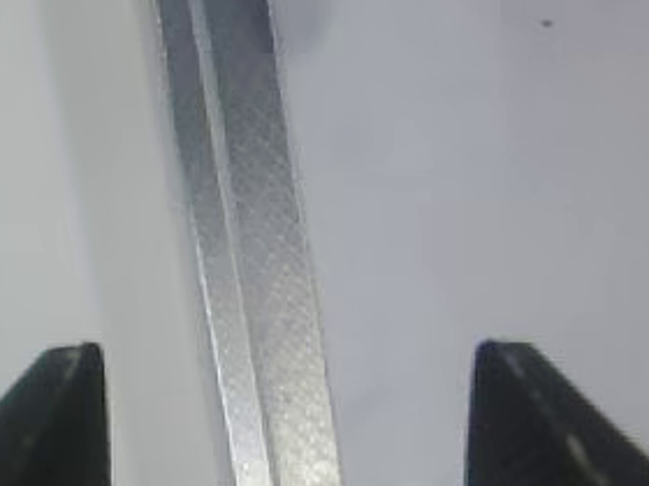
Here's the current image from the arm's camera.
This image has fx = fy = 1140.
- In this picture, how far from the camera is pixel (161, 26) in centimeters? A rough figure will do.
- 16 centimetres
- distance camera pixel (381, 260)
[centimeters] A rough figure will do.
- 18 centimetres
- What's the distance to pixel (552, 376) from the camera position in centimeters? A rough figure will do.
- 11 centimetres
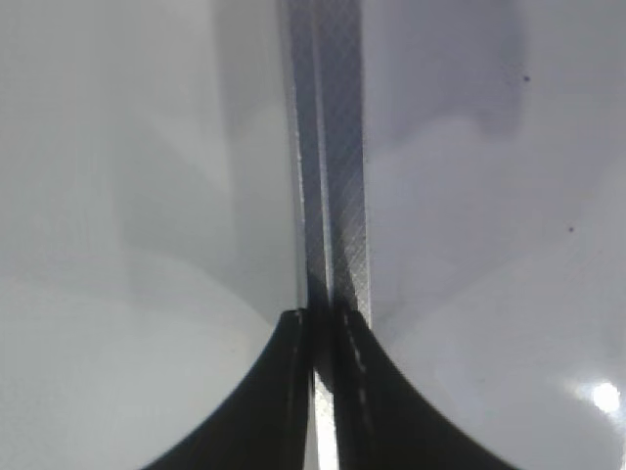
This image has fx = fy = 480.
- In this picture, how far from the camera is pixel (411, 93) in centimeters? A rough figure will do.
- 11 centimetres
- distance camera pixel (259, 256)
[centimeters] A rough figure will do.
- 11 centimetres
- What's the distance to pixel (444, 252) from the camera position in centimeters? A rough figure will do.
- 12 centimetres
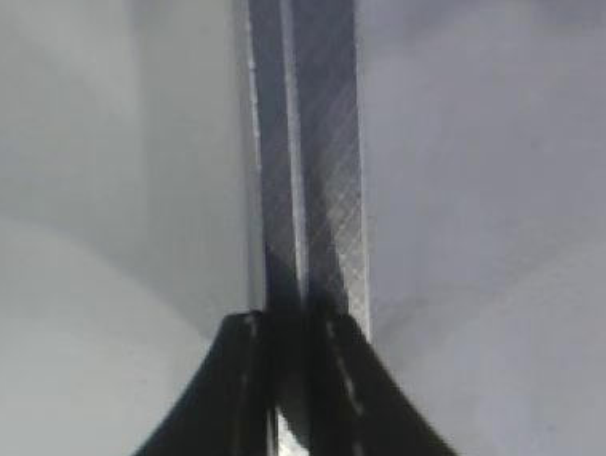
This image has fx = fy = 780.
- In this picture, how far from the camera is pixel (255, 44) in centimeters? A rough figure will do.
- 10 centimetres
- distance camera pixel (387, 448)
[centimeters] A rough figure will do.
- 8 centimetres
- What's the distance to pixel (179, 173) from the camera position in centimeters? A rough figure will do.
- 11 centimetres
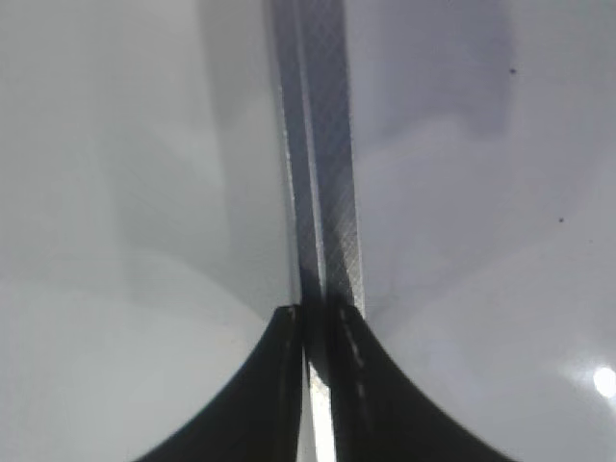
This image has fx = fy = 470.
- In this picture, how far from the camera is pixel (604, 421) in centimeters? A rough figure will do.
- 14 centimetres
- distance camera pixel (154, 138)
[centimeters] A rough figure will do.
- 11 centimetres
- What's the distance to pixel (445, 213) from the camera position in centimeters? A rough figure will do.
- 12 centimetres
